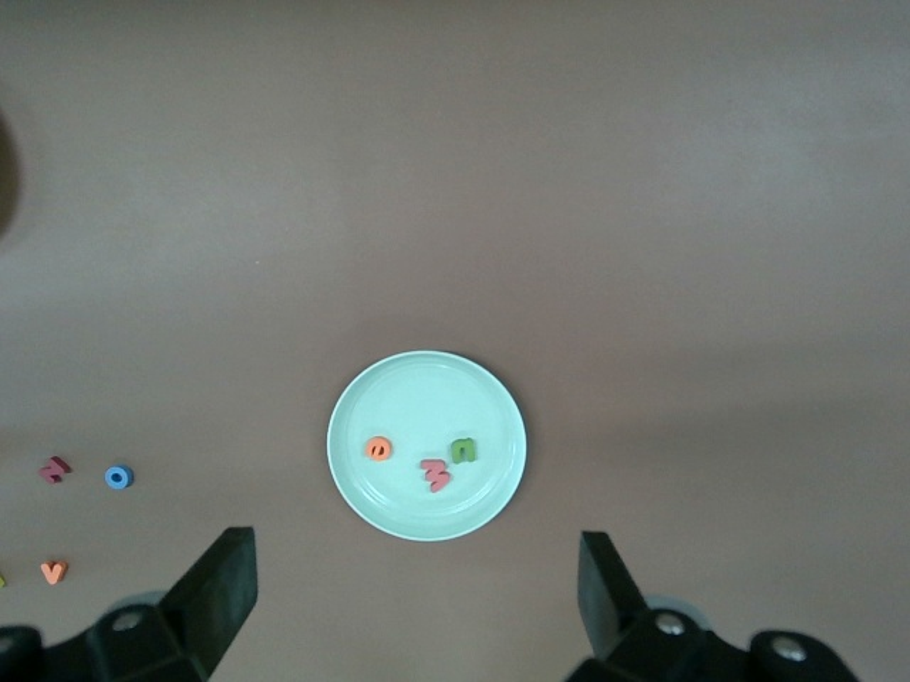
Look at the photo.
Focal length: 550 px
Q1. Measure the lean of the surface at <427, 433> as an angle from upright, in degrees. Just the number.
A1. 90

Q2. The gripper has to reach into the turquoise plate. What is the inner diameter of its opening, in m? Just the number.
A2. 0.188

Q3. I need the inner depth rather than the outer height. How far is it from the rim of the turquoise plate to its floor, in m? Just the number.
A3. 0.019

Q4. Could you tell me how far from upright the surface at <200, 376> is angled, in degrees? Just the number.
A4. 90

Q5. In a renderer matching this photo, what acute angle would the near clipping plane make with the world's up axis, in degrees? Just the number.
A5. 81

